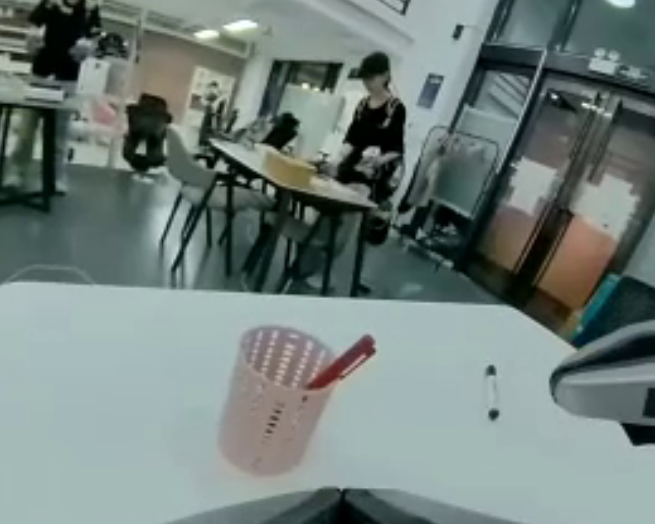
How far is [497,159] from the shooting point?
13.279 ft

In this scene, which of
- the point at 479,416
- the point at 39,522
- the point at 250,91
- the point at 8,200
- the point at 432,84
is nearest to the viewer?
the point at 39,522

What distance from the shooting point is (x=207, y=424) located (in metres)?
0.323

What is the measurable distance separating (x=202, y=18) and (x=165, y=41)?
0.668 metres

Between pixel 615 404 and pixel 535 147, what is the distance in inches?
174.38

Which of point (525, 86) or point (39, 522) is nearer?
point (39, 522)

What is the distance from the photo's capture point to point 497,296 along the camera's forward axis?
4014mm

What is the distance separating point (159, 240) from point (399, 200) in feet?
10.531

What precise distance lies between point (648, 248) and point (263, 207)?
11.057 ft

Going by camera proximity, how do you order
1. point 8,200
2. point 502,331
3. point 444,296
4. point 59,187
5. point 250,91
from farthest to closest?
1. point 250,91
2. point 444,296
3. point 59,187
4. point 8,200
5. point 502,331

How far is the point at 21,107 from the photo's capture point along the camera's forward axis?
199.2cm

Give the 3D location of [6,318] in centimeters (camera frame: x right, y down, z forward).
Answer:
(-35.5, 5.4, 34.6)

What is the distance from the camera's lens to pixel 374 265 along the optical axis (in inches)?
141.95

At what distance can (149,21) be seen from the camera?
4.974 meters

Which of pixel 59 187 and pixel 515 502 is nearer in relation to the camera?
pixel 515 502

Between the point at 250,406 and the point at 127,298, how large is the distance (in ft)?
0.959

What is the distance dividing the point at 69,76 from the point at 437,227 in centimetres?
407.1

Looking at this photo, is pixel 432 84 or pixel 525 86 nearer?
pixel 525 86

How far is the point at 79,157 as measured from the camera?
154.86 inches

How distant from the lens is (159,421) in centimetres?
30.5

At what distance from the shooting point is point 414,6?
494.3 cm

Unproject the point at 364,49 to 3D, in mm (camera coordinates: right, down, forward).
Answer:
(521, -3156, 5304)

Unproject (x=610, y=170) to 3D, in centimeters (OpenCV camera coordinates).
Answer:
(273.5, -95.5, 317.8)
